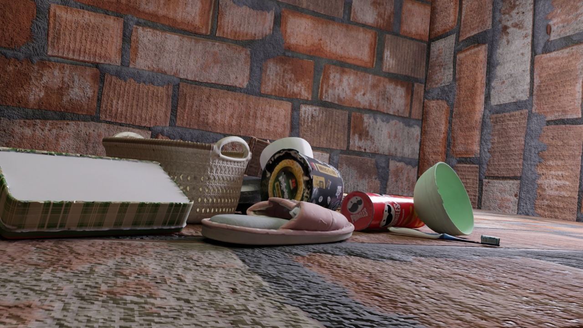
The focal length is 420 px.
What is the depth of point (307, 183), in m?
0.729
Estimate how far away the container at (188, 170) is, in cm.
72.3
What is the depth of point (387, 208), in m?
0.800
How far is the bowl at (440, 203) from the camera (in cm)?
83.8
